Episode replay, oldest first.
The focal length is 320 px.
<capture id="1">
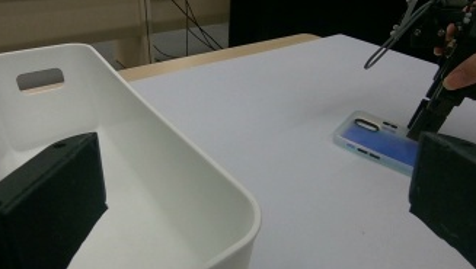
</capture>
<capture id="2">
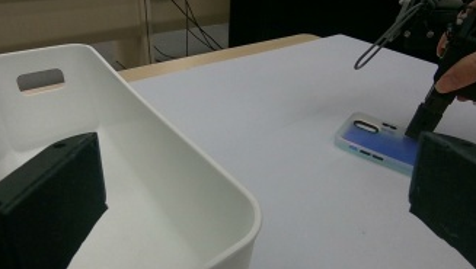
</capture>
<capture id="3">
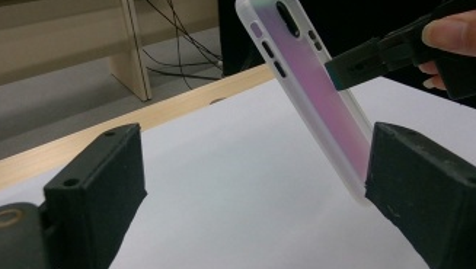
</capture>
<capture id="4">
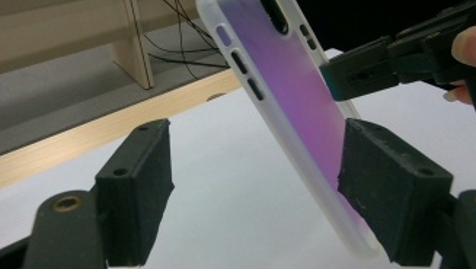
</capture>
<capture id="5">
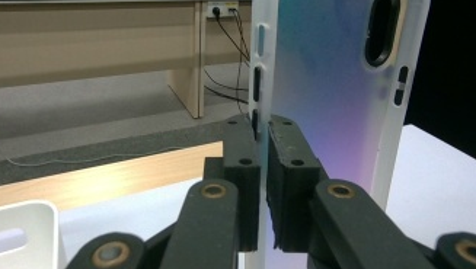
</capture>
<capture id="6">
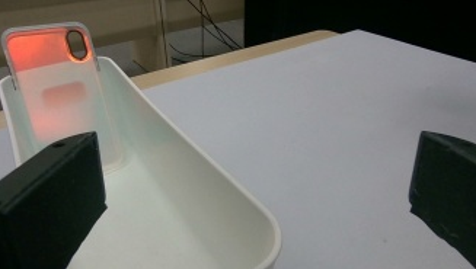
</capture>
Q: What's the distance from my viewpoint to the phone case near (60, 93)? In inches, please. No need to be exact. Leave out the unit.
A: 12
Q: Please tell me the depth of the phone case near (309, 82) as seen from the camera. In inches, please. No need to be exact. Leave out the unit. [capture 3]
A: 8
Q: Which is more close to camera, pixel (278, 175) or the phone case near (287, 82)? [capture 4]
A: phone case near (287, 82)
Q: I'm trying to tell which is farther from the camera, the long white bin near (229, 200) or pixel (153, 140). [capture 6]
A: pixel (153, 140)
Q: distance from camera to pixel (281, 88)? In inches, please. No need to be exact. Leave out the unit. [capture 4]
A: 6
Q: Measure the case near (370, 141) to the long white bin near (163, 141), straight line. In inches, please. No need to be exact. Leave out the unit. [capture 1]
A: 10
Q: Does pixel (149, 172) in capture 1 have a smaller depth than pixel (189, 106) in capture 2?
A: yep
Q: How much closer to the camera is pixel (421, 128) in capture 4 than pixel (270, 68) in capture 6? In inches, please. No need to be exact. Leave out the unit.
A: 5
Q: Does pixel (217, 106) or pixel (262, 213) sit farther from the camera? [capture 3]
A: pixel (217, 106)
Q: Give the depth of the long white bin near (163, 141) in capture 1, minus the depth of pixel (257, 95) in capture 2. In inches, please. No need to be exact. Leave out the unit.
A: -9
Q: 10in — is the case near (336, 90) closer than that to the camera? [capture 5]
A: yep
